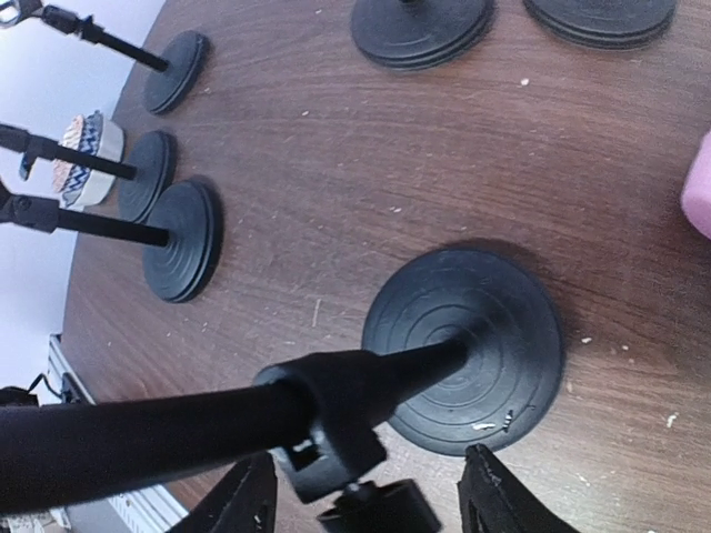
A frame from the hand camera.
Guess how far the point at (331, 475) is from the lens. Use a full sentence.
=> From the viewpoint of this photo, the point at (331, 475) is 0.06 m away.
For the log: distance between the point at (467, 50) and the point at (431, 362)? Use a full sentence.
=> A string stretched from the point at (467, 50) to the point at (431, 362) would measure 0.20 m.
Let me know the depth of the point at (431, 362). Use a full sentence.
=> The point at (431, 362) has a depth from the camera of 0.13 m.
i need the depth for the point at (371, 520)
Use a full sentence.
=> The range from the camera to the point at (371, 520) is 0.06 m.
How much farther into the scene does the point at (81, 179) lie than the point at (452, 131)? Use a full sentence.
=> The point at (81, 179) is farther from the camera than the point at (452, 131) by 0.18 m.
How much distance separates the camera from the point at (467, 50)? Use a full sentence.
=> The distance from the camera to the point at (467, 50) is 0.21 m.
